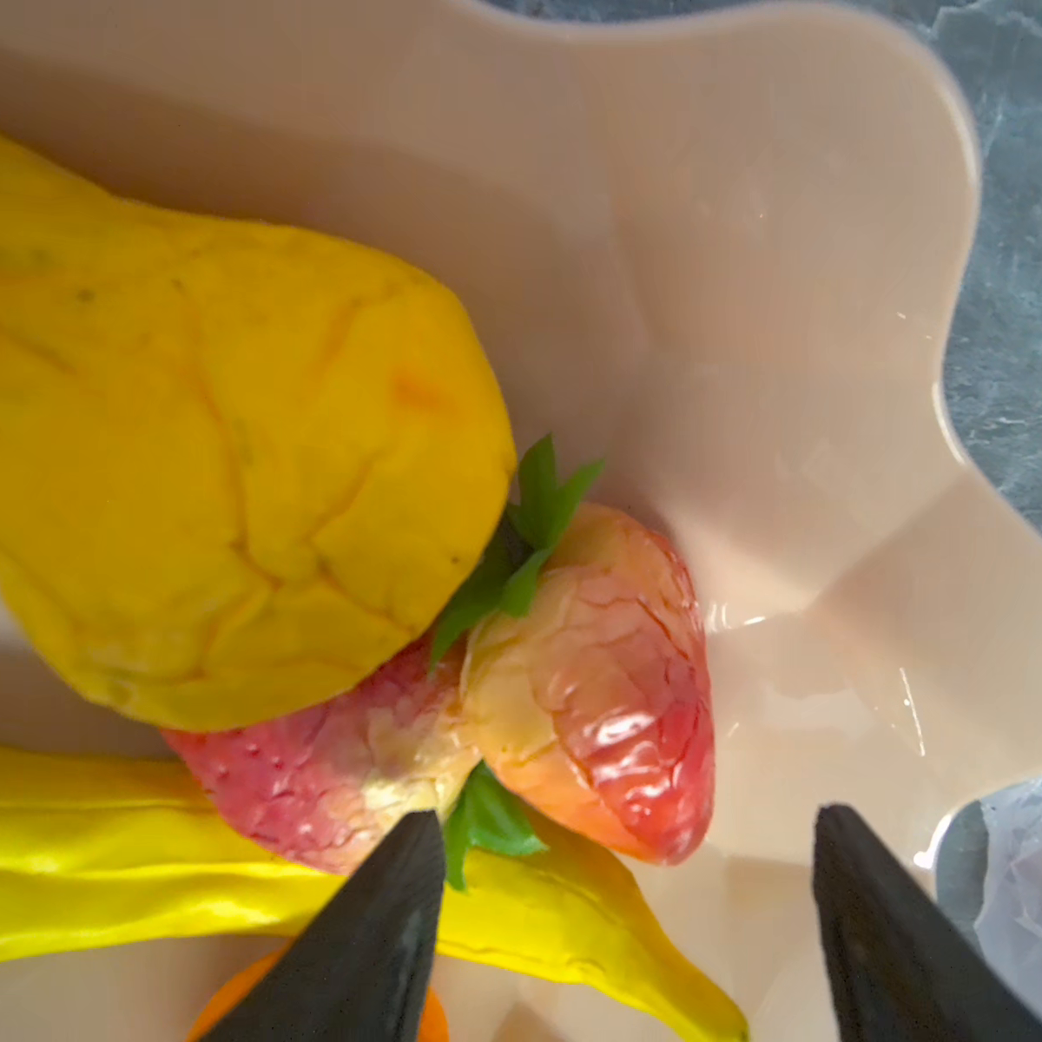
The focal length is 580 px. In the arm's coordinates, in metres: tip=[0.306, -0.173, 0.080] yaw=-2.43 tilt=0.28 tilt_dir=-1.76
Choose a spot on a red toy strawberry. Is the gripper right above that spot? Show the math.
Red toy strawberry: at (603, 687)
Where the gripper would land: (607, 831)
Gap right in the image ≈ 0.000 m
Gap up in the image ≈ 0.024 m
Image right, in the arm's axes = (cos(yaw), sin(yaw)) = (cos(-2.43), sin(-2.43)) = (-0.757, -0.653)
Image up, in the arm's axes = (-sin(yaw), cos(yaw)) = (0.653, -0.757)
Move = gap right × image right + gap up × image up = 0.000 × (-0.757, -0.653) + 0.024 × (0.653, -0.757) = (0.016, -0.018) m
Target = tip + move = (0.306, -0.173) + (0.016, -0.018) = (0.322, -0.191) m
Length of the move = √(0.016² + (-0.018)²) = 0.024 m
Lined up (within 0.02 m)? 0.024 ≥ 0.02, so no
